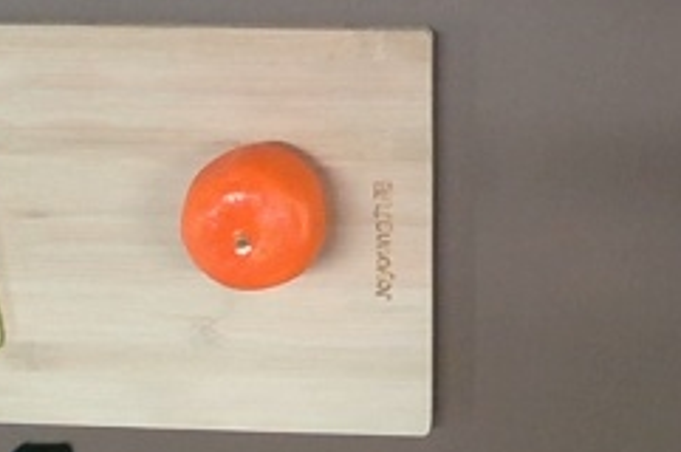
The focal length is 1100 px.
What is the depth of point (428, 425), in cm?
64.2
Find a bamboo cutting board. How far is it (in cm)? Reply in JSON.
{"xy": [94, 122], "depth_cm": 60.2}
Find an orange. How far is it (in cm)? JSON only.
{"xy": [255, 201], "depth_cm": 55.0}
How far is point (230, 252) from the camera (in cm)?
55.7
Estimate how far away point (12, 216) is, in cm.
61.6
